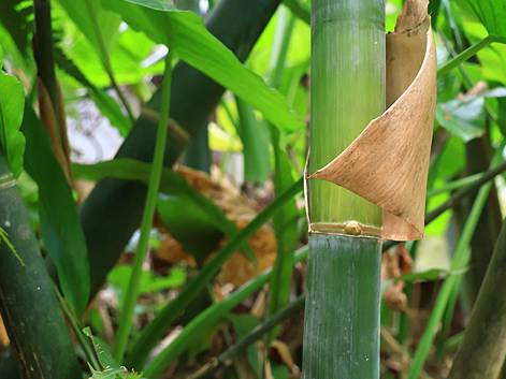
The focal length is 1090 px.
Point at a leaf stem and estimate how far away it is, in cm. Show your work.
Pixel: (145, 219)
Endpoints: (119, 361), (171, 52)
Apparent size = sqrt((171 - 119)^2 + (361 - 52)^2) = 313 px
Actual size ≈ 44.7 cm
Depth = focal length * actual size / apparent size = 1090 * 44.7 / 313 = 155.7 cm
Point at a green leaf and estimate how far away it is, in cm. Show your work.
Pixel: (57, 214)
Endpoints: (27, 106), (83, 310)
Apparent size = sqrt((83 - 27)^2 + (310 - 106)^2) = 212 px
Actual size ≈ 28.8 cm
Depth = focal length * actual size / apparent size = 1090 * 28.8 / 212 = 148.1 cm
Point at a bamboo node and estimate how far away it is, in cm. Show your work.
Pixel: (346, 229)
Endpoints: (309, 227), (381, 231)
Apparent size = sqrt((381 - 309)^2 + (231 - 227)^2) = 72 px
Actual size ≈ 7.7 cm
Depth = focal length * actual size / apparent size = 1090 * 7.7 / 72 = 116.6 cm
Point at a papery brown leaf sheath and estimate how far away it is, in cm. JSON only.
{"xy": [398, 127], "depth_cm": 111.2}
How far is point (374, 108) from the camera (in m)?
1.154
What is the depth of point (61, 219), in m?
1.481
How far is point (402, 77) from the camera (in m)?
1.231
